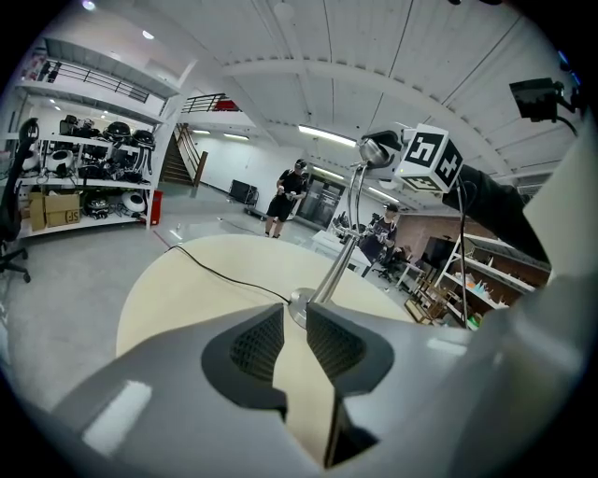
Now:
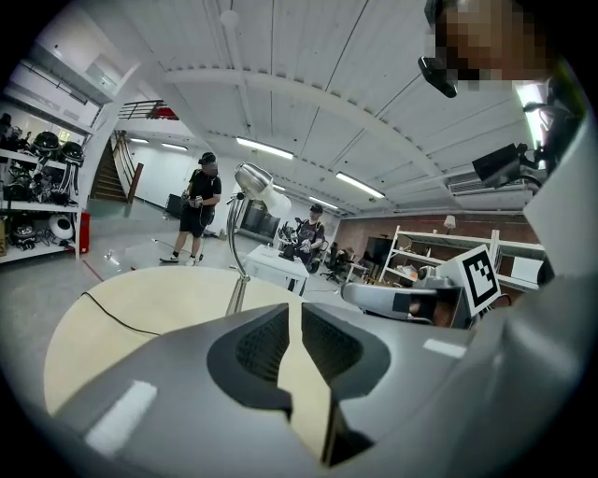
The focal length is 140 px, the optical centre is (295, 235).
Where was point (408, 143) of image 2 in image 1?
[477, 135]
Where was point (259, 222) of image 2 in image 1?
[314, 211]
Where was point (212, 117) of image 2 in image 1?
[272, 107]
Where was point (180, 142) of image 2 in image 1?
[241, 132]
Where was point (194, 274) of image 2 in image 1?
[273, 245]
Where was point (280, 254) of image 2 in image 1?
[341, 241]
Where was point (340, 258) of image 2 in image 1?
[396, 255]
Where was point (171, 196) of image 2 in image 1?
[234, 182]
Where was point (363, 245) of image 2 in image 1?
[422, 244]
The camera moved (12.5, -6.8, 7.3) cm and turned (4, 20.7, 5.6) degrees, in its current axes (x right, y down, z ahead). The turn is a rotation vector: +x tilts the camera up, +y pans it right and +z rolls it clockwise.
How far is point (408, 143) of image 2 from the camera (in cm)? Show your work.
In image 1: (477, 135)
Lens distortion: too large to triangulate
Depth ~ 154.7 cm
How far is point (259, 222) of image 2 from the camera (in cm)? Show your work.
In image 1: (314, 211)
Lens distortion: small
Corrected for the turn = (314, 211) rotated by (-4, -20.7, -5.6) degrees = (261, 221)
Parallax in x = 261 - 259 = 2 px, too small to triangulate
Depth ~ 501.5 cm
